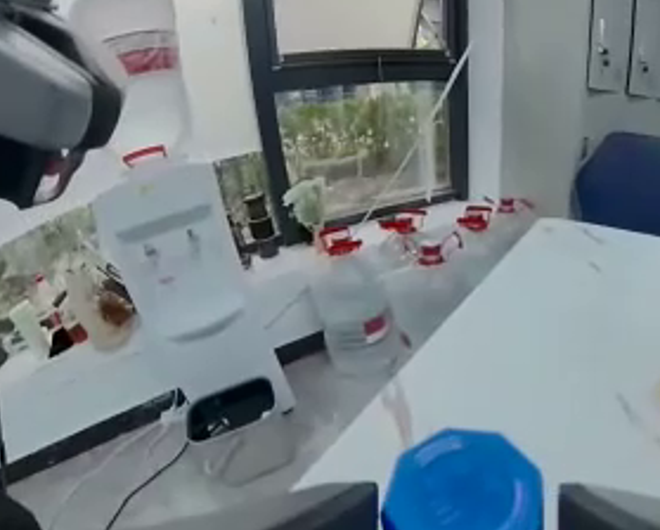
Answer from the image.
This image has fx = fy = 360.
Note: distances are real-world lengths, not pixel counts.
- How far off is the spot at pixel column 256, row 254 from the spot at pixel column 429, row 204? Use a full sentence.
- Taking depth into account, the spot at pixel column 429, row 204 and the spot at pixel column 256, row 254 are 0.89 metres apart.
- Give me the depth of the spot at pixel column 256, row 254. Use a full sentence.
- The spot at pixel column 256, row 254 sits 1.57 metres from the camera.
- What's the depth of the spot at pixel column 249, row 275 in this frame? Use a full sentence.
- The depth of the spot at pixel column 249, row 275 is 1.43 metres.
